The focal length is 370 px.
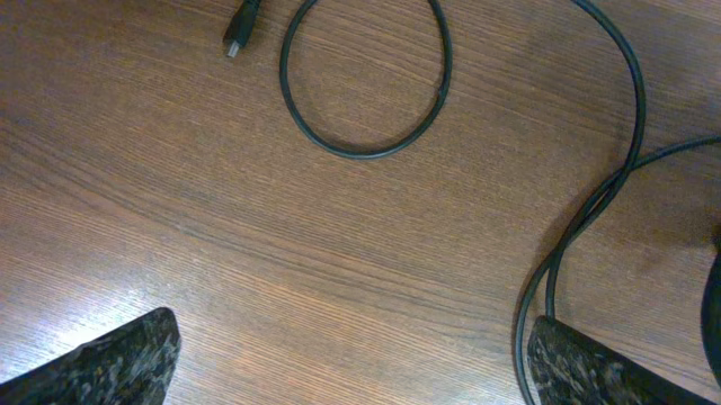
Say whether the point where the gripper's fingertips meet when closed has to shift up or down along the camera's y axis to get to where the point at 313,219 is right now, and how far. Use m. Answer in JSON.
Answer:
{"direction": "up", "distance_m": 0.021}

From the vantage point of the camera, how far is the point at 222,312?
0.275 meters

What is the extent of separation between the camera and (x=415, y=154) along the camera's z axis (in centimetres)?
27.0

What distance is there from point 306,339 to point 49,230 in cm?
21.9

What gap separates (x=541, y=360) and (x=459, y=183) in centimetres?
18.7

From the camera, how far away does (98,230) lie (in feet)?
0.919

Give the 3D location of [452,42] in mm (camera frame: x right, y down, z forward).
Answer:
(67, -120, 271)

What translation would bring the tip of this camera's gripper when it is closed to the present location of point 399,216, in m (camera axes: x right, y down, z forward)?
(0.029, -0.024, 0.175)

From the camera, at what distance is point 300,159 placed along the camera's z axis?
0.274 m

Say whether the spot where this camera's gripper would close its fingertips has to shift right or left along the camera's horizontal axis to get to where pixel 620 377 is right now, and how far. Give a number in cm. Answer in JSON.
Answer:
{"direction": "right", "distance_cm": 4.8}

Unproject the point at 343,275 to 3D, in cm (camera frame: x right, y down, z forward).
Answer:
(-1.4, 5.3, 27.1)

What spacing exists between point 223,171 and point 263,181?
0.103ft

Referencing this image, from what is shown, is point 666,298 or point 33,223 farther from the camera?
point 33,223

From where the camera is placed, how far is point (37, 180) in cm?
28.3

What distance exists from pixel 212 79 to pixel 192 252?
0.133m

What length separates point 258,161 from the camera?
275mm

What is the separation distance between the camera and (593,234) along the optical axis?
264mm

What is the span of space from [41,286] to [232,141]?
18.9cm

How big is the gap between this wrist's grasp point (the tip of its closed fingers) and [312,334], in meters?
0.191

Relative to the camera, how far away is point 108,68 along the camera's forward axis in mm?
282

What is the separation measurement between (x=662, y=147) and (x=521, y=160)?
0.329 feet

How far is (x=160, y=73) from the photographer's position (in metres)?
0.280

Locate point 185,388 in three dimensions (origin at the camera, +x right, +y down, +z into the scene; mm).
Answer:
(-134, 141, 275)
